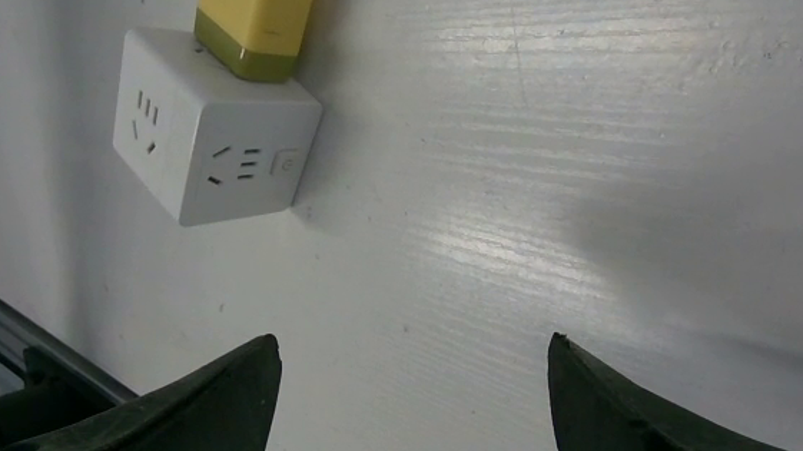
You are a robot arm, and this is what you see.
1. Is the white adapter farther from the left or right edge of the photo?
right
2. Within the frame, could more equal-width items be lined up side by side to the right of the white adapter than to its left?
yes
